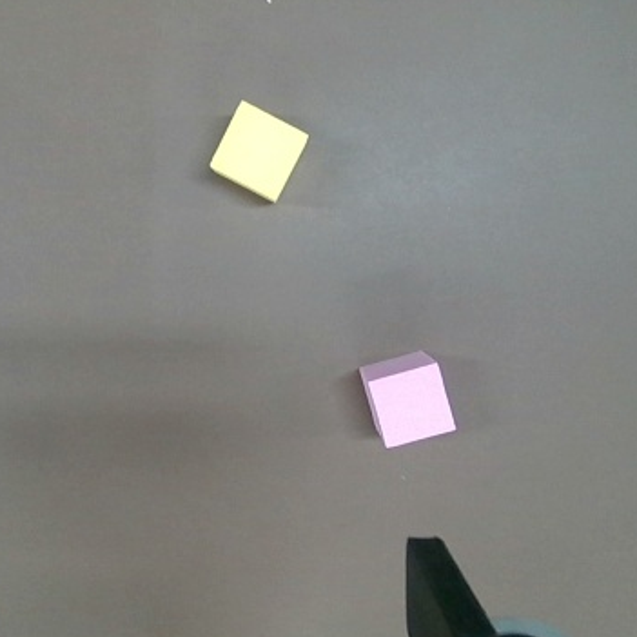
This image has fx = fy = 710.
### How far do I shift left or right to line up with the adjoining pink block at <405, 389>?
right 0.147 m

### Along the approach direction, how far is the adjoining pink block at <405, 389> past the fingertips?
about 0.413 m

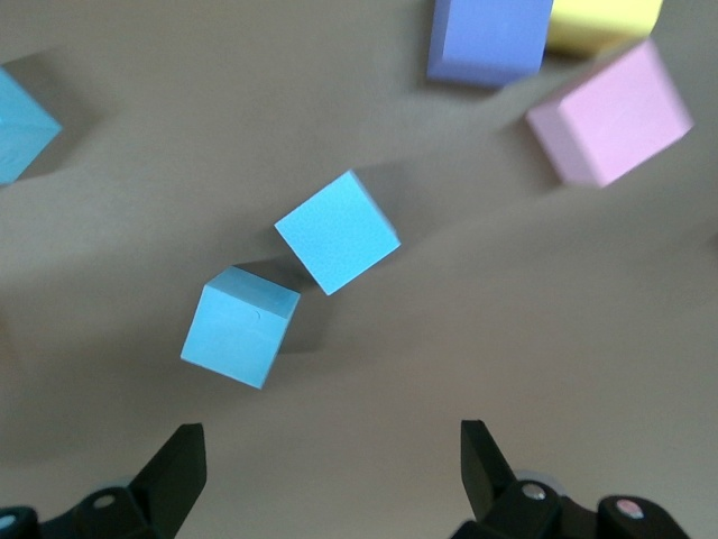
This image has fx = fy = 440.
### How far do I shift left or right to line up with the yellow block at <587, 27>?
right 0.149 m

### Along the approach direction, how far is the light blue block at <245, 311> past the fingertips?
about 0.139 m

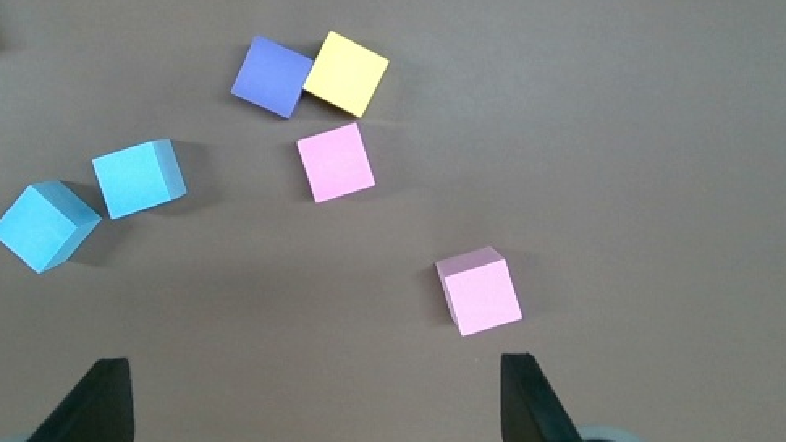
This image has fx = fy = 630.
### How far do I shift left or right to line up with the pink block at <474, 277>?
right 0.124 m

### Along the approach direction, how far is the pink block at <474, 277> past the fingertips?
about 0.412 m

